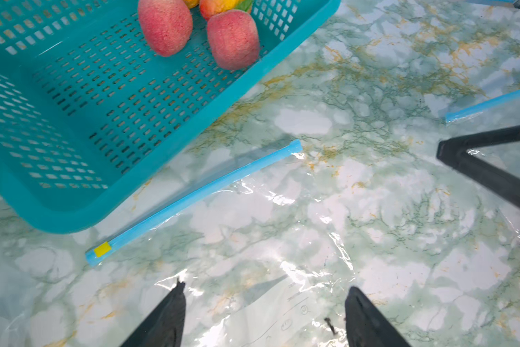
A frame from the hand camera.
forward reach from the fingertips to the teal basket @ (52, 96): 9 in
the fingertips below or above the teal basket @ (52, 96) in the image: below
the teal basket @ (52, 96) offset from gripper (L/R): left by 10 in
